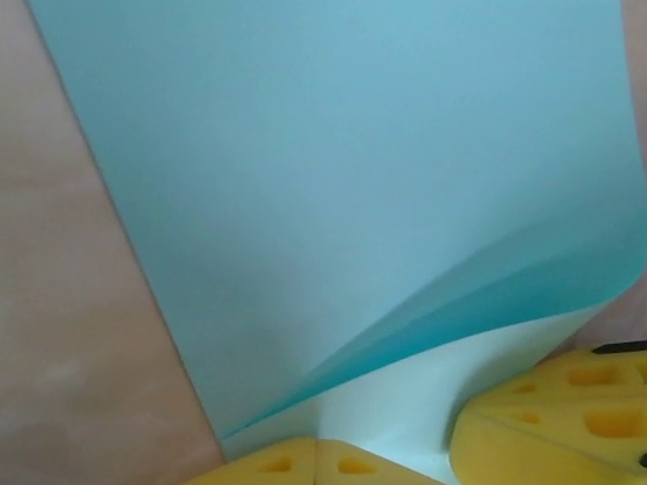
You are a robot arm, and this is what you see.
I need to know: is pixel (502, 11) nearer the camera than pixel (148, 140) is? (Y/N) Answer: N
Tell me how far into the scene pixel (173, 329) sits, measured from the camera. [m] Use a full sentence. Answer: From the viewpoint of this photo, pixel (173, 329) is 0.074 m away.
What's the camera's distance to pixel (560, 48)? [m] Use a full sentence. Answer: The depth at pixel (560, 48) is 0.102 m.
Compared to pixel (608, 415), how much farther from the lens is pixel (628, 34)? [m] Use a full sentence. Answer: Pixel (628, 34) sits deeper in the scene than pixel (608, 415), by 0.026 m.
